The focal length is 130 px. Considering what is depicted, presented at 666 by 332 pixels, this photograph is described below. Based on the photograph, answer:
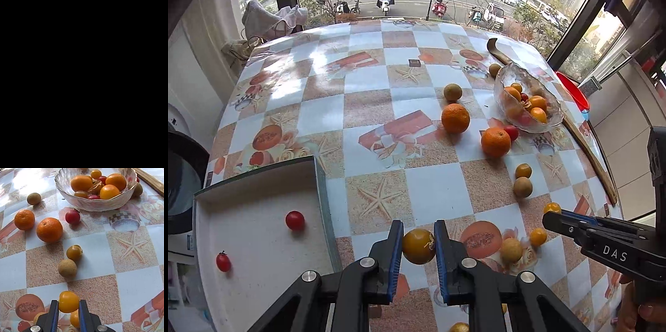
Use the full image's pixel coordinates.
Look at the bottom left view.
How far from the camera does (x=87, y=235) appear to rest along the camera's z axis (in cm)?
19.0

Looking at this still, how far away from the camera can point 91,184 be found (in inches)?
7.81

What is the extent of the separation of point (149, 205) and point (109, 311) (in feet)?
0.60

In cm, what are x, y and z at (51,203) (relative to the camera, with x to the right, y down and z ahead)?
(-5.4, -9.0, 22.9)

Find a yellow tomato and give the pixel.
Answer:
(69,302)

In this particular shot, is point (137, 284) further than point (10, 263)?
No

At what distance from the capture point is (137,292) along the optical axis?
148mm

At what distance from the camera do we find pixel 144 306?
0.14 m

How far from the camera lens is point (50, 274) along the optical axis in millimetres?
178

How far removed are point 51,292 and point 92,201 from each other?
13.3cm

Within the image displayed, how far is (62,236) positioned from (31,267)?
2.69 inches

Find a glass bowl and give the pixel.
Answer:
(113, 202)

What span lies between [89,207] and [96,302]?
127 millimetres

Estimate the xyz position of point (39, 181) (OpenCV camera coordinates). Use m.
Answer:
(-0.094, -0.170, 0.267)

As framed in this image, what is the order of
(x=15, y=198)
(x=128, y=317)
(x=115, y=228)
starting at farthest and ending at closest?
(x=15, y=198) → (x=115, y=228) → (x=128, y=317)

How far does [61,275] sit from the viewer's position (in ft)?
0.57

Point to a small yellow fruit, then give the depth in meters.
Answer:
[74,252], 0.164 meters

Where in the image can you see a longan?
[68,268]

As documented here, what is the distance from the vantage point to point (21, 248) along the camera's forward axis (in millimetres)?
204

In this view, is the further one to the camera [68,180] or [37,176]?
[37,176]

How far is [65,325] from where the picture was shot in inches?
5.79
